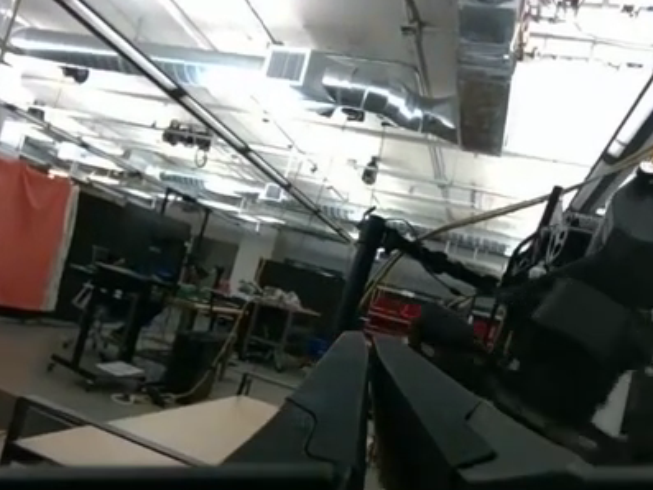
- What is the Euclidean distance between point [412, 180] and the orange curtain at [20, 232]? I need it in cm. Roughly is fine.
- 387 centimetres.
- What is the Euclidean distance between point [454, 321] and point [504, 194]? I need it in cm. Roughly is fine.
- 527 centimetres.
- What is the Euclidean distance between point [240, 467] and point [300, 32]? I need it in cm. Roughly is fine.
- 428 centimetres.
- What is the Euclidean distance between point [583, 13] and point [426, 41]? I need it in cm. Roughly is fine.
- 103 centimetres.
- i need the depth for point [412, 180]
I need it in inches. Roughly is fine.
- 215 inches.
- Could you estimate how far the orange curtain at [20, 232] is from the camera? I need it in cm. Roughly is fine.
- 509 centimetres.
